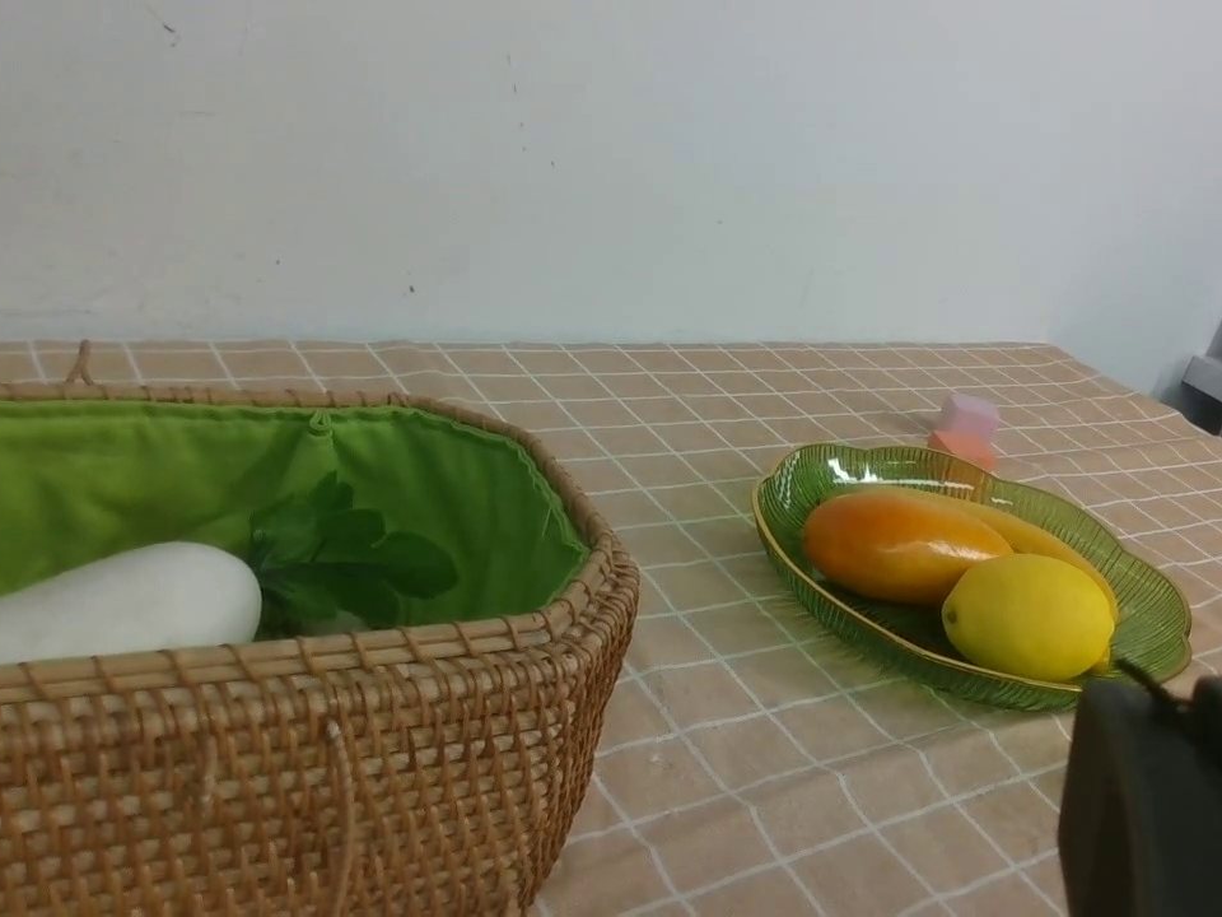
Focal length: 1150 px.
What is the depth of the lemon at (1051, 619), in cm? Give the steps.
Actual size ≈ 8.0 cm
Opposite edges: (945, 602), (1112, 629)
Apparent size = √((1112 − 945)² + (629 − 602)²) = 169 px
Depth = focal length × actual size ÷ apparent size = 1150 × 8.0 ÷ 169 = 54.4 cm
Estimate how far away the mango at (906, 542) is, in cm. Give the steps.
Actual size ≈ 5.6 cm
Opposite edges: (892, 601), (917, 501)
Apparent size = √((917 − 892)² + (601 − 501)²) = 103 px
Depth = focal length × actual size ÷ apparent size = 1150 × 5.6 ÷ 103 = 62.5 cm
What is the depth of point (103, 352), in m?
0.707
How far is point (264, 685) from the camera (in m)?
0.295
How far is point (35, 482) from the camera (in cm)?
38.6
